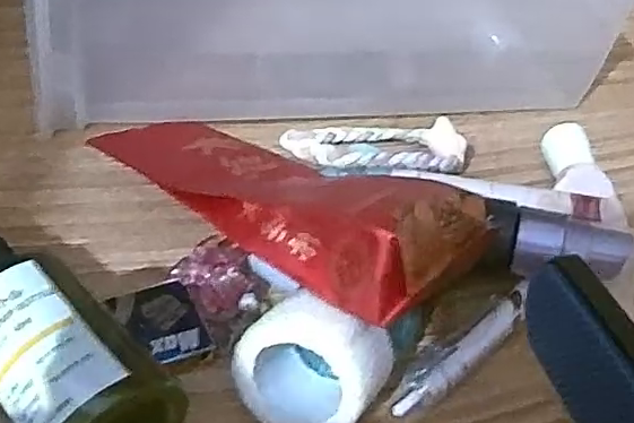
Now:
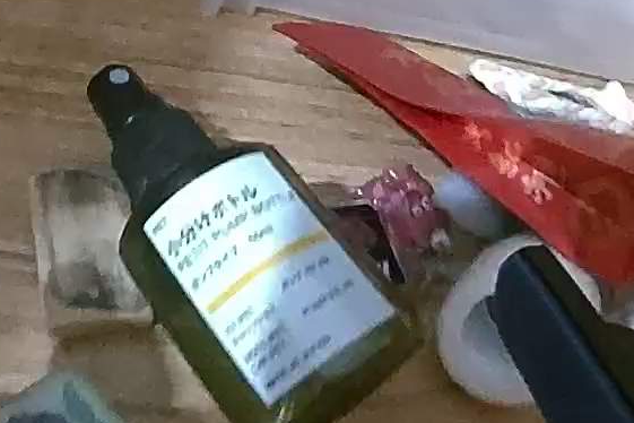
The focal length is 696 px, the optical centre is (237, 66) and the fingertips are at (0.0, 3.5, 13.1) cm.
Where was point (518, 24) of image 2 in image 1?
[342, 85]
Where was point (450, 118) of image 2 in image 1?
[228, 199]
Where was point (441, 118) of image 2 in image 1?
[220, 200]
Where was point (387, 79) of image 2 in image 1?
[175, 173]
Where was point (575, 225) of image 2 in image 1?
[334, 277]
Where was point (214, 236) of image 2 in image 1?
out of view
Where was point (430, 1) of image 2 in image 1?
[248, 84]
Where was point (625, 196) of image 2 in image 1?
[365, 247]
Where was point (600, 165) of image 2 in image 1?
[341, 223]
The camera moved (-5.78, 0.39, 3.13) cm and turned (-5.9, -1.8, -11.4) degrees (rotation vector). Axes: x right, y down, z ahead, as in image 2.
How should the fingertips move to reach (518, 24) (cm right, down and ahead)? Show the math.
Match in image 1: (342, 85)
Lens distortion: too large to triangulate
Depth by eye ≈ 24.1 cm
Right of the camera ≈ 10.3 cm
Down from the camera ≈ -1.6 cm
Offset = (right, down, depth) - fingertips = (10.3, -1.6, 24.1) - (0.0, 3.5, 13.1) = (10.3, -5.1, 11.0) cm
Would the fingertips close on that exact spot? no
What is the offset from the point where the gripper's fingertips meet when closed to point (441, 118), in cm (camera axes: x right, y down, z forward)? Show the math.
Match in image 1: (220, 200)
Lens distortion: small
Without the rotation = (220, 200) rotated by (5.9, 1.8, 11.4) degrees = (223, 124)
Shift in x = 223 - 441 = -218 px
Pixels from centre = 223 - 237 = -14 px
Depth = (focal length * move right - pixels from centre * move ahead) / shift = (696 * (-5.78) - (-14) * 3.13) / (-218) = (-4022.88 - (-43.82)) / (-218) = -3979.06 / (-218) = 18.3 cm
Right of the camera = (x - centre x) * depth / focal length = (441 - 237) * 18.3 / 696 = 5.4 cm
Down from the camera = (y - centre y) * depth / focal length = (118 - 66) * 18.3 / 696 = 1.4 cm
Offset = (right, down, depth) - fingertips = (5.4, 1.4, 18.3) - (0.0, 3.5, 13.1) = (5.4, -2.1, 5.2) cm
Would the fingertips close on that exact spot? no
